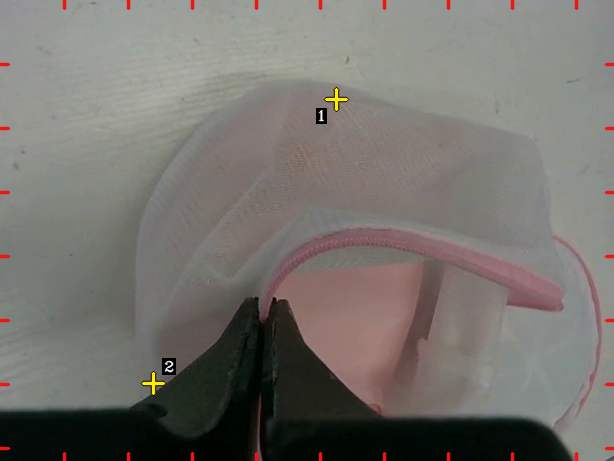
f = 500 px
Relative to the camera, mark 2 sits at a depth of 0.236 m.
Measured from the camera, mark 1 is 0.252 m away.
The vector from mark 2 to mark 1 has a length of 0.166 m.
